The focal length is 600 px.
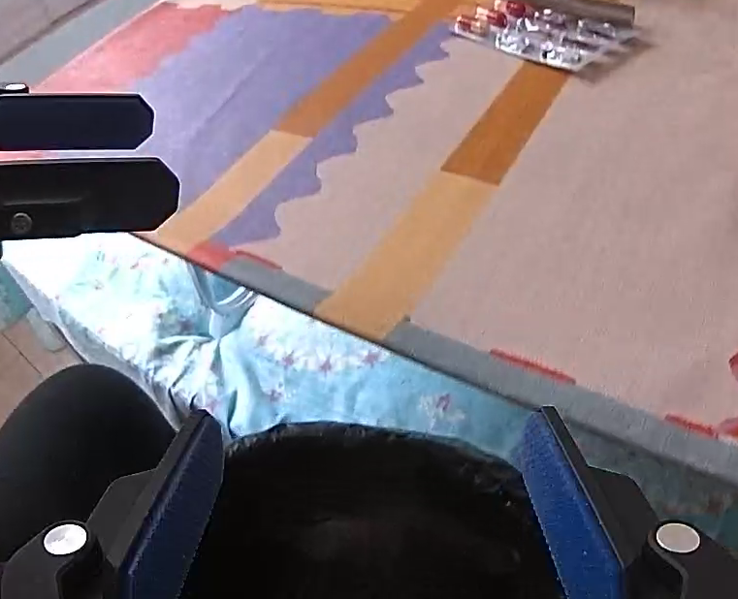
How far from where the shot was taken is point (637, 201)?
19.8cm

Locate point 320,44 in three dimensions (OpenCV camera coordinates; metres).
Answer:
(-0.028, -0.146, 0.320)

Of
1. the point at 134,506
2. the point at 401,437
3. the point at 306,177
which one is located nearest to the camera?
the point at 134,506

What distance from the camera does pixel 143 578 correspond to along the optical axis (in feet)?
0.242

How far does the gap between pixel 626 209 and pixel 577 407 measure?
84mm

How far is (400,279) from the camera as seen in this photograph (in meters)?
0.195

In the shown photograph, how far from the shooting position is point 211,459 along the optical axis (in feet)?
0.353

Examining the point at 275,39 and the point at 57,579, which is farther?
the point at 275,39

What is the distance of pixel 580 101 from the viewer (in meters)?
0.242

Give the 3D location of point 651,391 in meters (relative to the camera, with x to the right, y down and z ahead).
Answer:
(0.078, 0.026, 0.150)

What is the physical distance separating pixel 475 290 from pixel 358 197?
65 mm

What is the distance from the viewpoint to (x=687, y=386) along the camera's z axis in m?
0.149

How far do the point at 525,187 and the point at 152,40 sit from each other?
0.305 meters

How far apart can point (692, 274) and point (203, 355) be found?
466 mm

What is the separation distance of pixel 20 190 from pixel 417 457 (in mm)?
211

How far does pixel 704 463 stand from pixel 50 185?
0.171 m

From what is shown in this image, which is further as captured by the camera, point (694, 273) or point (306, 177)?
point (306, 177)

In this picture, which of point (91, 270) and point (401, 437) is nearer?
point (401, 437)

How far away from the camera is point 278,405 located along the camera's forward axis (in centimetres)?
49.8

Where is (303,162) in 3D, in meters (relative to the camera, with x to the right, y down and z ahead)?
(-0.028, -0.058, 0.247)

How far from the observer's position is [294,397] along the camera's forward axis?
0.496 metres

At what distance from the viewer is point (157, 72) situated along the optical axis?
0.338m

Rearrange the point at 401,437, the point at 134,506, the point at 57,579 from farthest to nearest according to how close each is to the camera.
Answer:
the point at 401,437, the point at 134,506, the point at 57,579
